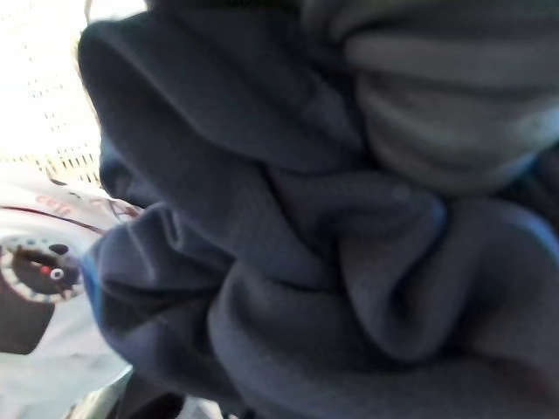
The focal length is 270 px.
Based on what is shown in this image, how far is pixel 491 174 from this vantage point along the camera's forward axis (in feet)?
0.20

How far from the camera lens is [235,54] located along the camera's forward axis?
0.210 feet

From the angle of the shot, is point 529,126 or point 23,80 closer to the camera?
point 529,126

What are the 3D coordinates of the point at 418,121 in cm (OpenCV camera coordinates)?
(2.8, -2.2, 5.7)

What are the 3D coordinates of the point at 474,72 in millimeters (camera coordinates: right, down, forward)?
(36, -29, 51)

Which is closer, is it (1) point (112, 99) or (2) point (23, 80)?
(1) point (112, 99)

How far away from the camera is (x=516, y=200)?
0.06m

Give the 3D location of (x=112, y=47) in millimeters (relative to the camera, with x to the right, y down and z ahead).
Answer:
(-39, -40, 62)

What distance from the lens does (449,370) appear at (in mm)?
65

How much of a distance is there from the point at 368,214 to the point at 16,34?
293 millimetres

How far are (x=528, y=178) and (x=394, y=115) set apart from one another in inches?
1.33

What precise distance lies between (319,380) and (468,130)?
0.205 ft

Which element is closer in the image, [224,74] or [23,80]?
[224,74]

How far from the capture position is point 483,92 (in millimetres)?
53

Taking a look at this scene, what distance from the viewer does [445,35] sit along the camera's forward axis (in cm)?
4.9

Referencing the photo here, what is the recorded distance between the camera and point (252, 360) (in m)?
0.06

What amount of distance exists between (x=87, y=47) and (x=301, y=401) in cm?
9.4

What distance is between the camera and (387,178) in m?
0.06

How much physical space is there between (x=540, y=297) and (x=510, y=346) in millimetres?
13

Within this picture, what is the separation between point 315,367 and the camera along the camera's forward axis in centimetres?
6.4

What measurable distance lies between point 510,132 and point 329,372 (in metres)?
0.07
